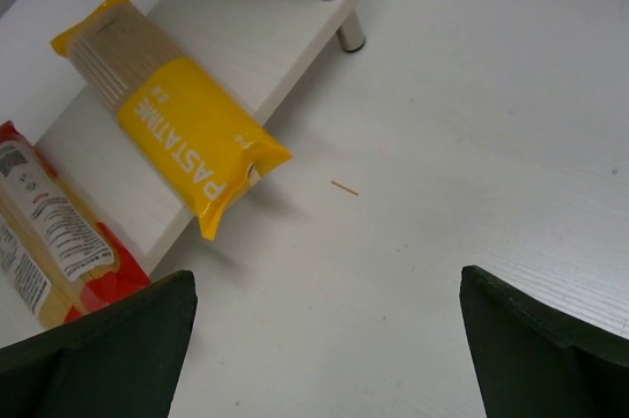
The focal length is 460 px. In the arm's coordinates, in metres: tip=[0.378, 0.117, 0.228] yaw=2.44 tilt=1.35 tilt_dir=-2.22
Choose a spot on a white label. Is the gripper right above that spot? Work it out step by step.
White label: at (78, 247)
Where the gripper would land: (412, 371)
Offset right in the image: about -0.215 m
Offset up in the image: about 0.079 m
Image right, in the arm's axes = (cos(yaw), sin(yaw)) = (cos(2.44), sin(2.44)) = (-0.764, 0.645)
Image up, in the arm's axes = (-sin(yaw), cos(yaw)) = (-0.645, -0.764)
Move = offset right * image right + offset up * image up = -0.215 * (-0.764, 0.645) + 0.079 * (-0.645, -0.764) = (0.113, -0.199) m
Target = tip + move = (0.378, 0.117) + (0.113, -0.199) = (0.491, -0.082) m
Length of the move = sqrt(0.113^2 + (-0.199)^2) = 0.229 m
Lined up (within 0.02 m)? 0.229 >= 0.02, so no
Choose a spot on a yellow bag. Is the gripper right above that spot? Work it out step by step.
Yellow bag: at (208, 147)
Where the gripper would land: (412, 371)
Offset right in the image: about -0.117 m
Offset up in the image: about 0.142 m
Image right, in the arm's axes = (cos(yaw), sin(yaw)) = (cos(2.44), sin(2.44)) = (-0.764, 0.645)
Image up, in the arm's axes = (-sin(yaw), cos(yaw)) = (-0.645, -0.764)
Move = offset right * image right + offset up * image up = -0.117 * (-0.764, 0.645) + 0.142 * (-0.645, -0.764) = (-0.002, -0.184) m
Target = tip + move = (0.378, 0.117) + (-0.002, -0.184) = (0.376, -0.067) m
Length of the move = sqrt((-0.002)^2 + (-0.184)^2) = 0.184 m
Lined up (within 0.02 m)? 0.184 >= 0.02, so no
